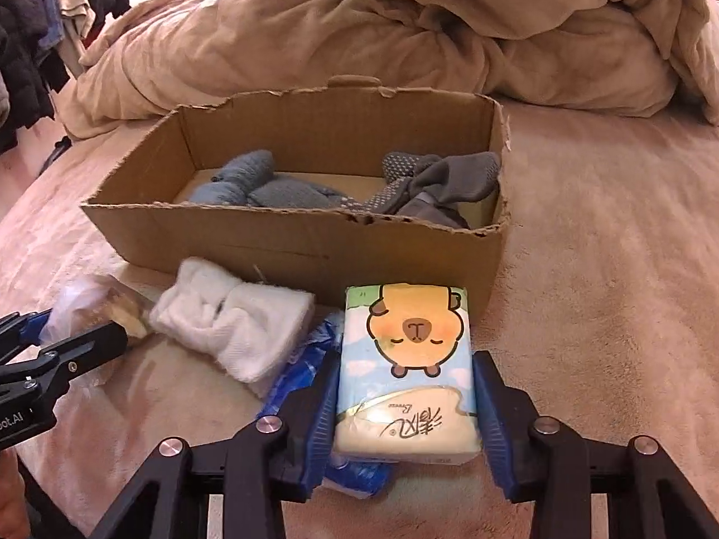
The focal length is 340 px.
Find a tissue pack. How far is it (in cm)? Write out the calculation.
Position in the image: (406, 376)
Edge pixels: (341, 370), (472, 375)
Apparent span = sqrt((472 - 341)^2 + (375 - 370)^2) = 131 px
Real span: about 4.3 cm
Depth = focal length * real span / apparent span = 340 * 4.3 / 131 = 11.2 cm
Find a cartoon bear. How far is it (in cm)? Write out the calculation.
Position in the image: (416, 326)
Edge pixels: (367, 331), (463, 331)
Apparent span = 463 - 367 = 96 px
Real span: about 3.3 cm
Depth = focal length * real span / apparent span = 340 * 3.3 / 96 = 11.7 cm
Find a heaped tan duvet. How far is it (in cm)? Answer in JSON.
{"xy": [574, 5], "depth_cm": 22.8}
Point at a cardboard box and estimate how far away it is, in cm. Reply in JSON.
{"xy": [335, 131], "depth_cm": 22.1}
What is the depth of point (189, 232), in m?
0.14
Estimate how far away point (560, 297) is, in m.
0.17
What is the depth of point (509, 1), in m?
0.24
